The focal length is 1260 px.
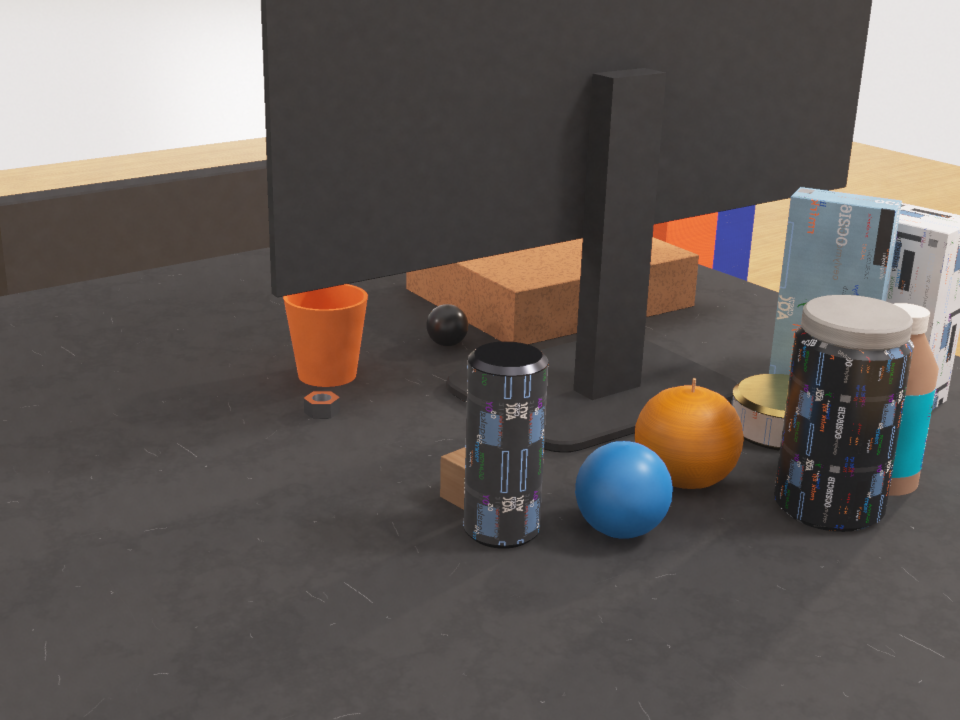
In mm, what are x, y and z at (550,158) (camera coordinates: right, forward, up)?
(55, 990, 158)

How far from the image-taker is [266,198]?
8.966 feet

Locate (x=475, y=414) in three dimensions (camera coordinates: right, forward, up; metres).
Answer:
(-0.003, 0.828, -0.036)

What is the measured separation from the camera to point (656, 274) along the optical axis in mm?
1276

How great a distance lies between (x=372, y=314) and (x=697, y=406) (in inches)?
17.91

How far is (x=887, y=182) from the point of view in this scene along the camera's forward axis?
5.417 meters

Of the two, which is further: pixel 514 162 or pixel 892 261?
pixel 892 261

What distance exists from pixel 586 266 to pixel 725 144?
17.9cm

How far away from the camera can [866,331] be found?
83.5 centimetres

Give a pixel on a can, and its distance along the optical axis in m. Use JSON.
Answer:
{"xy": [504, 443], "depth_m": 0.826}

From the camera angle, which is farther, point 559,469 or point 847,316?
point 559,469

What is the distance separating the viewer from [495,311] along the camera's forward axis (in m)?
1.213

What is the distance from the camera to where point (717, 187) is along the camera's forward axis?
1.113 metres

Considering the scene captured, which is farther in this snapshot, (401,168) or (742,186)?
(742,186)

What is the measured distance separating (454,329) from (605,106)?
0.941 ft

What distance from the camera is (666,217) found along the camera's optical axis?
1.088m

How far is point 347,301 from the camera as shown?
1.130 metres

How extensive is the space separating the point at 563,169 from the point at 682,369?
9.43 inches
